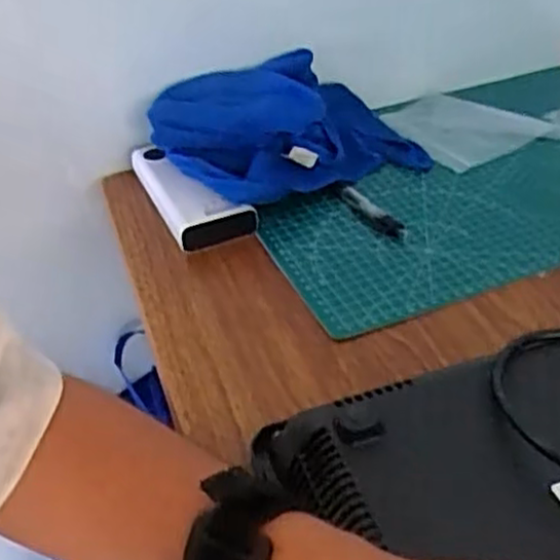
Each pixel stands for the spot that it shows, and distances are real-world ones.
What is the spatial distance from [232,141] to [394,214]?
0.153 meters

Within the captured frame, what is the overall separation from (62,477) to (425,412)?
0.182m

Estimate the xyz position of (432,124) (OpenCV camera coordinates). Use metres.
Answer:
(0.153, -0.156, 0.742)

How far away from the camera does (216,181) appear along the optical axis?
2.036ft

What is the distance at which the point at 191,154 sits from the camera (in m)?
0.649

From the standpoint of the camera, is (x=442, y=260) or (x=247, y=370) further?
(x=442, y=260)

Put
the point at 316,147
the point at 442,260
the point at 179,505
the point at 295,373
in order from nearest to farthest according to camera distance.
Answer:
1. the point at 179,505
2. the point at 295,373
3. the point at 442,260
4. the point at 316,147

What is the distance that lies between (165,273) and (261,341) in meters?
0.116

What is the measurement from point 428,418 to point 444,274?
199 millimetres

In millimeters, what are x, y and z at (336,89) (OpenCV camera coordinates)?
(56, -189, 732)

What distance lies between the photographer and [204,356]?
50.8cm

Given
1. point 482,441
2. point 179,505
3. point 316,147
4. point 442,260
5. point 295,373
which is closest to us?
point 179,505

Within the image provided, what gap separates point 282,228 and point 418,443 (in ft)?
0.923

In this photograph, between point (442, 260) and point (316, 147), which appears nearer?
point (442, 260)

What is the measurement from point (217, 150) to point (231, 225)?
81 mm

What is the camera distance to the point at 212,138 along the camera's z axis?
0.652 meters

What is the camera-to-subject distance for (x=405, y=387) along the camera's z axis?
41.3 cm

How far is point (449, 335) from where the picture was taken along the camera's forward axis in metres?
0.518

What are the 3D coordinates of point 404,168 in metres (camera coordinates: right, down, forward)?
(0.114, -0.103, 0.681)

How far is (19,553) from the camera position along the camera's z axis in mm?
1153

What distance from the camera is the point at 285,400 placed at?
1.587 feet

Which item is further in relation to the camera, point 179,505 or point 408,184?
point 408,184

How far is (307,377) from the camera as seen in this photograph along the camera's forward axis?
1.641 ft
